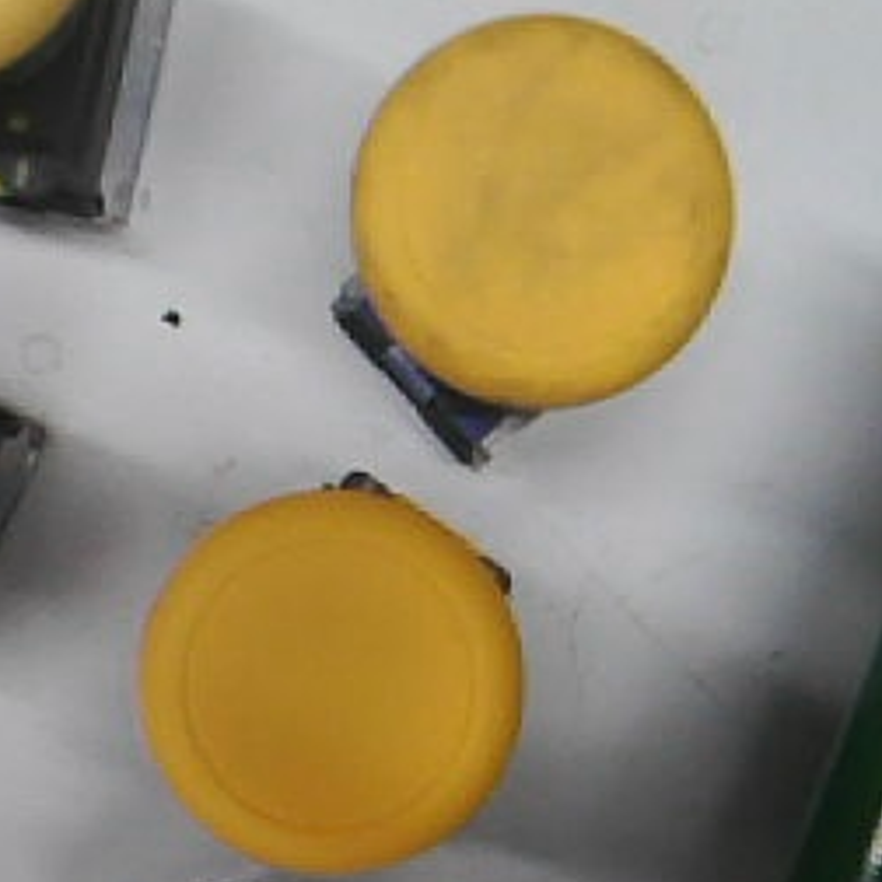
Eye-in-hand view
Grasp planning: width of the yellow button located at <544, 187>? 37 millimetres.
